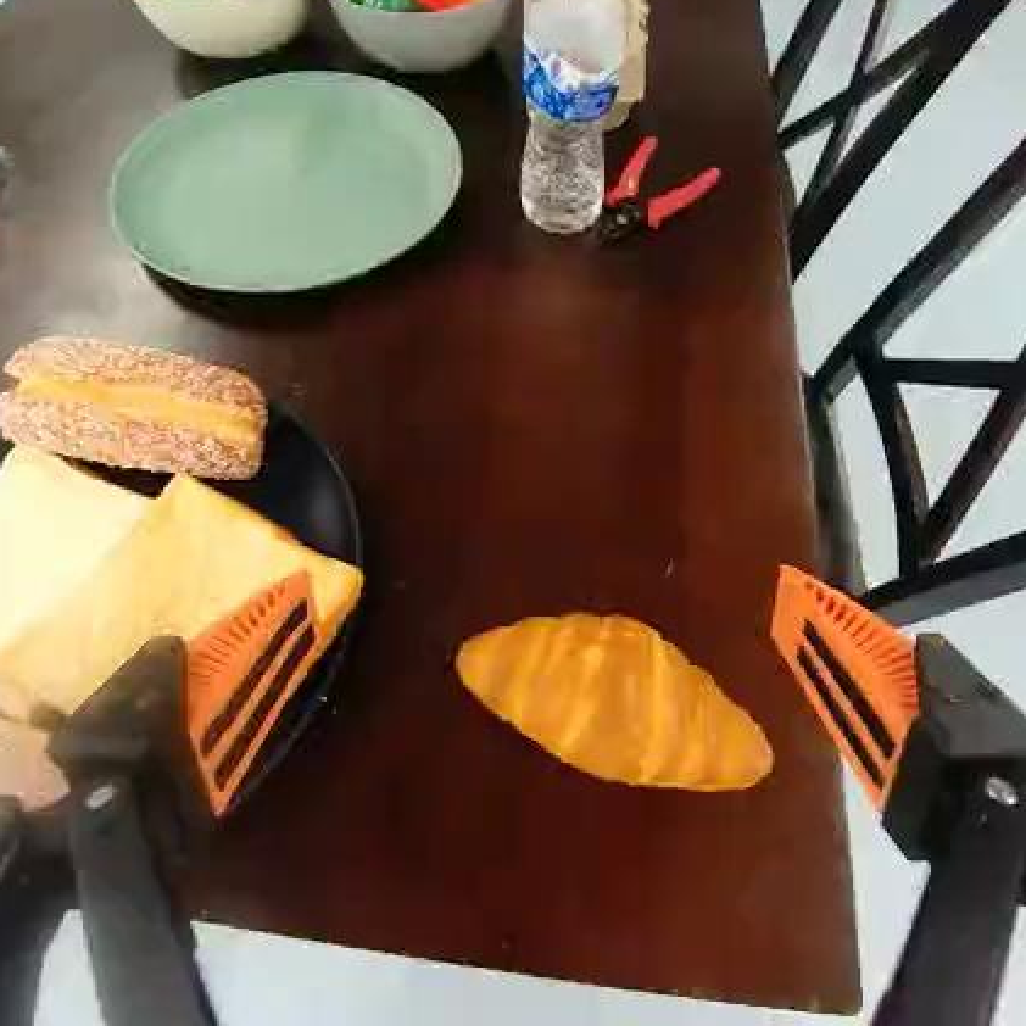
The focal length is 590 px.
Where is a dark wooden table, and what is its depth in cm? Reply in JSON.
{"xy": [544, 444], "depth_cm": 34.7}
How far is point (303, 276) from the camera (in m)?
0.395
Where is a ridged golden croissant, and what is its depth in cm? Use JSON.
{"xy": [612, 700], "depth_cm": 23.8}
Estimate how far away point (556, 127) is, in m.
0.362
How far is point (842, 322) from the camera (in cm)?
132.6
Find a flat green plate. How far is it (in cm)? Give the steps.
Pixel: (286, 181)
Edges: (109, 210), (461, 156)
Size in pixels = sqrt((461 - 109)^2 + (210 - 156)^2) = 356 px
Actual size: about 25.2 cm
Distance from the camera = focal length * actual size / size in pixels = 590 * 25.2 / 356 = 41.8 cm
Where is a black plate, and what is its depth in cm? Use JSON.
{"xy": [330, 510], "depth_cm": 30.8}
